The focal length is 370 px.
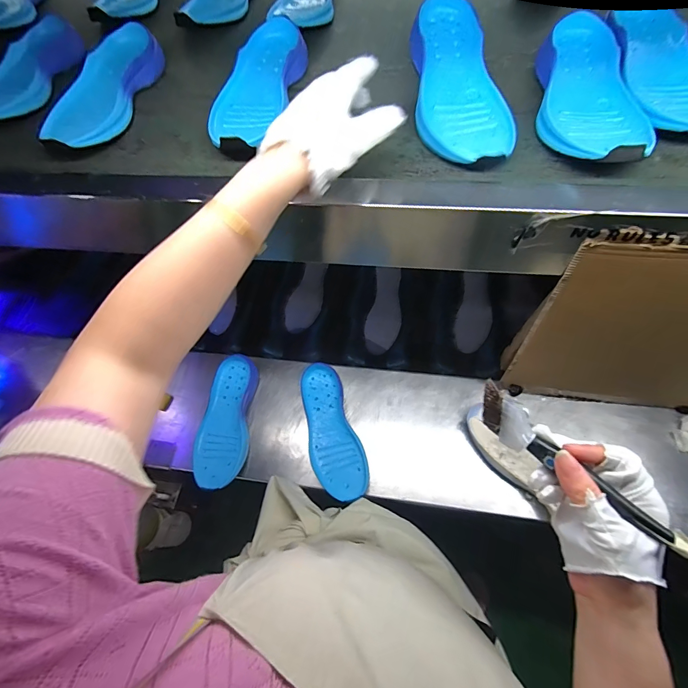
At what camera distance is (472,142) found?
39.1cm

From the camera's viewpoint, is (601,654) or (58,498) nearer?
(58,498)

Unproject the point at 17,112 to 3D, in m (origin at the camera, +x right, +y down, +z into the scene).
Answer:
(-0.457, -0.324, 0.507)

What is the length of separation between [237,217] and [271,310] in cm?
57.7

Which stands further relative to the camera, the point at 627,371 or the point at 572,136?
the point at 627,371

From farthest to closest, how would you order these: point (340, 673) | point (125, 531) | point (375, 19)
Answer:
1. point (375, 19)
2. point (125, 531)
3. point (340, 673)

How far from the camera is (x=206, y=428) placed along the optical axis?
699 millimetres

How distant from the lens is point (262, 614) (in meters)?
0.22

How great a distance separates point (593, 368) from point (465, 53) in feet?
1.74

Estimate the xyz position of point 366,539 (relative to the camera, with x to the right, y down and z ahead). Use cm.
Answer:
(2.7, 23.8, 45.0)

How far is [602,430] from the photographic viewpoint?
2.102 feet

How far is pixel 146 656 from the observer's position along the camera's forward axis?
189 millimetres

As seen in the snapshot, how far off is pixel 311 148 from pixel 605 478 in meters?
0.35

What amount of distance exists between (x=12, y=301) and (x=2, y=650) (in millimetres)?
1169

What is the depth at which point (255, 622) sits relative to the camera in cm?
22.0

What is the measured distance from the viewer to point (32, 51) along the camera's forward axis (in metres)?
0.56

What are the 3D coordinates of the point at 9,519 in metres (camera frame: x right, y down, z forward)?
(-0.155, 0.081, 0.173)

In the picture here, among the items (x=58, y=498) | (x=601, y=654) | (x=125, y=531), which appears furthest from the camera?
(x=601, y=654)

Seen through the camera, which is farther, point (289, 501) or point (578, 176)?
point (289, 501)

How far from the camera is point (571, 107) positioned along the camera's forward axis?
0.40m

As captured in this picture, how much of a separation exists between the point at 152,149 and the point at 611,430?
837 mm

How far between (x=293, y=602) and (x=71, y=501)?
143mm

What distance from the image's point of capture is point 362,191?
0.47 m
